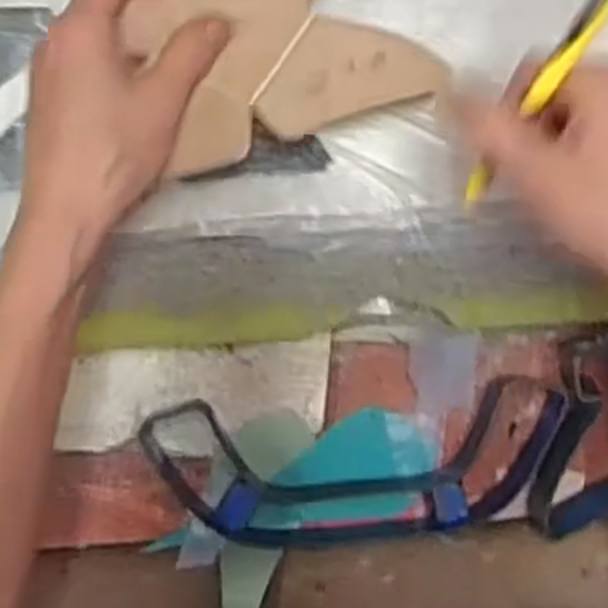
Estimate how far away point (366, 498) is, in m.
0.539
